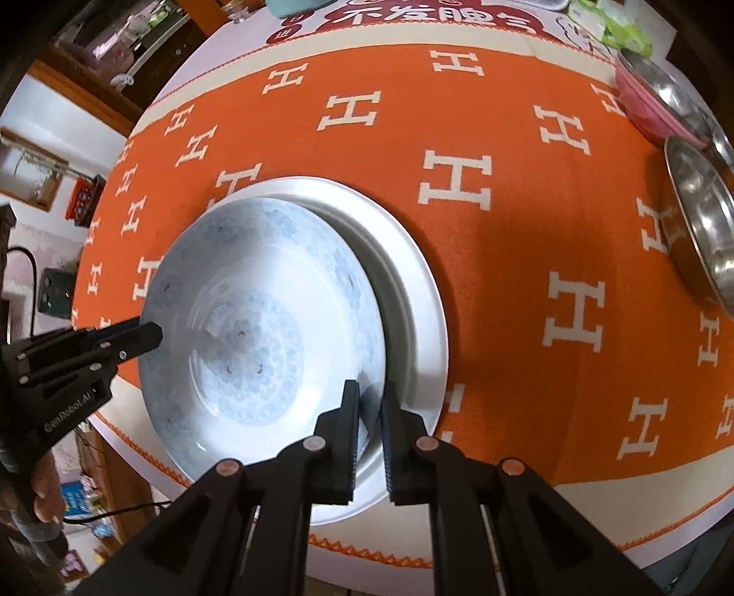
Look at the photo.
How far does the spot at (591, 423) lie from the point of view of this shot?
Approximately 0.123 metres.

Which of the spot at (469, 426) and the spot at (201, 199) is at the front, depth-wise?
The spot at (469, 426).

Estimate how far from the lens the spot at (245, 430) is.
Approximately 0.156 metres.

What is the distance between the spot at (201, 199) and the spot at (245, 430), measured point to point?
Approximately 0.195 metres.

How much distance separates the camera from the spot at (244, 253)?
Approximately 0.160 metres.

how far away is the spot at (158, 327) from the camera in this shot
Approximately 0.156 metres.

